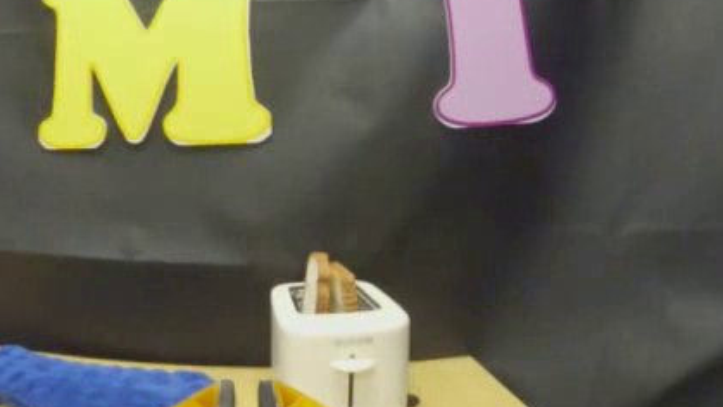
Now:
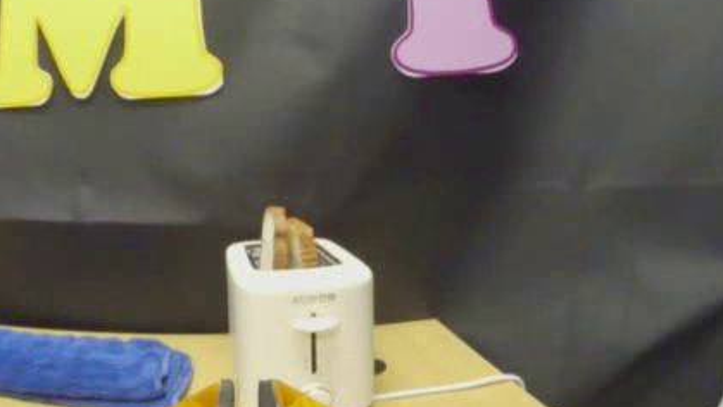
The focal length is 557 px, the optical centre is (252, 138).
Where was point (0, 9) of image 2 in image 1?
[56, 53]
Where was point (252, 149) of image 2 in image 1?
[298, 195]
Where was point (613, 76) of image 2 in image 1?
[647, 123]
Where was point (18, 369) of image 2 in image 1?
[68, 397]
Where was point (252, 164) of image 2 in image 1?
[298, 210]
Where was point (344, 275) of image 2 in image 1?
[382, 319]
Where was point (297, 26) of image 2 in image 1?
[343, 77]
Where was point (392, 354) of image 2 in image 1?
[425, 389]
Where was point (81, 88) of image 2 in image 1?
[135, 133]
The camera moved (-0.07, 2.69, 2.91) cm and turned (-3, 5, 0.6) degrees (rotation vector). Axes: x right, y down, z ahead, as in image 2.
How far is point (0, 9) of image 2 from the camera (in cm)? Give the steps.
Same point in image 1: (56, 53)
Lens distortion: too large to triangulate
Estimated depth: about 69.8 cm
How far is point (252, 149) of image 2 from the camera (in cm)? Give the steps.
Same point in image 1: (298, 195)
Lens distortion: too large to triangulate
Estimated depth: about 63.0 cm
